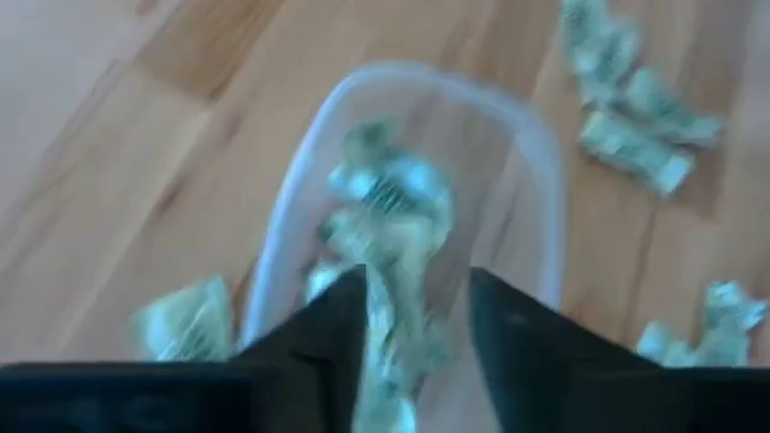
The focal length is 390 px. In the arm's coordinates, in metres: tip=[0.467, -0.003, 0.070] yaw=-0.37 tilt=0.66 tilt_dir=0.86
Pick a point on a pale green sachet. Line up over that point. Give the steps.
Pale green sachet: pixel (388, 349)
Spot straight below the gripper: (379, 300)
Offset right in the image ≈ 0.004 m
Offset up in the image ≈ -0.020 m
Image right, in the arm's axes = (cos(yaw), sin(yaw)) = (cos(-0.37), sin(-0.37)) = (0.932, -0.362)
Image up, in the arm's axes = (-sin(yaw), cos(yaw)) = (0.362, 0.932)
Move = offset right · image right + offset up · image up = 0.004 · (0.932, -0.362) + (-0.020) · (0.362, 0.932) = (-0.004, -0.020) m
Goal = tip + move = (0.467, -0.003) + (-0.004, -0.020) = (0.463, -0.023) m
Distance to move = √((-0.004)² + (-0.020)²) = 0.02040 m
Already lined up (within 0.02 m)? 0.02040 ≥ 0.02, so no
